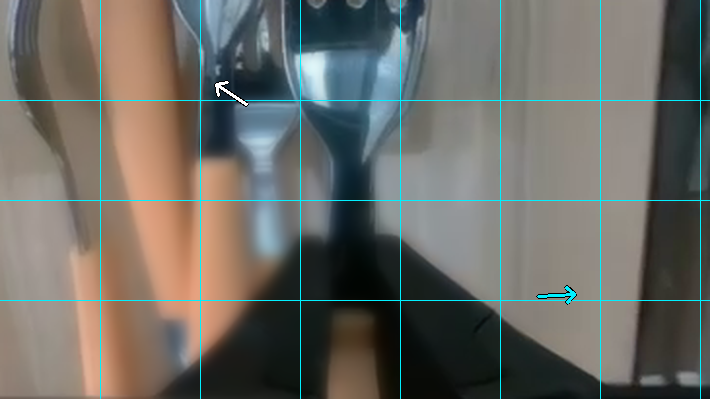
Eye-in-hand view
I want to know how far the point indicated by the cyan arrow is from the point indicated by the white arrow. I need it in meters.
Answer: 0.133m
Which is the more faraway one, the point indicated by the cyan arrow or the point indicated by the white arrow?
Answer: the point indicated by the cyan arrow
